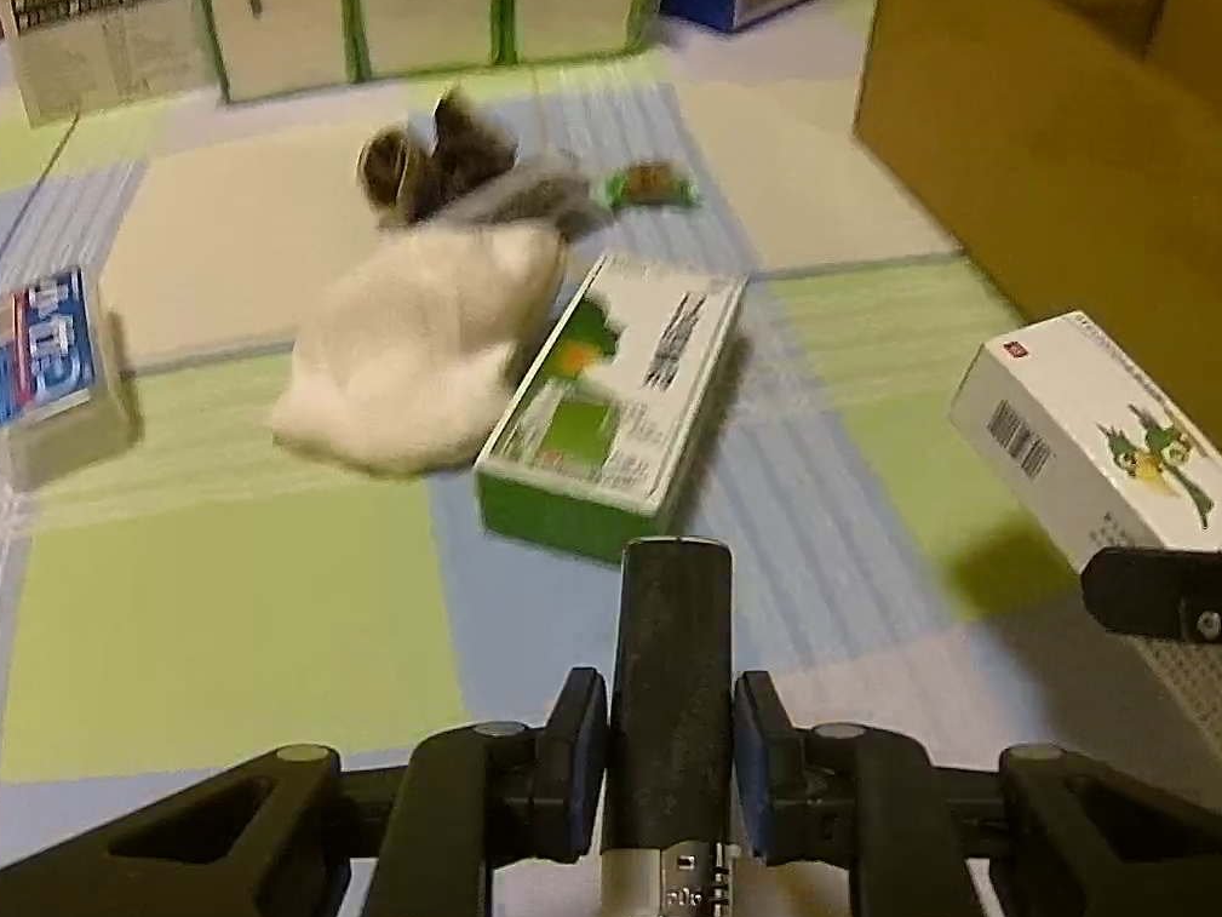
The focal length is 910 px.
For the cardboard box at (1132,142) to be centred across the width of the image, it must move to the left.
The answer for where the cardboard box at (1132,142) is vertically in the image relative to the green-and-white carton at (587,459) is up.
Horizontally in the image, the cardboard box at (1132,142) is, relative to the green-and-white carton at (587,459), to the right.
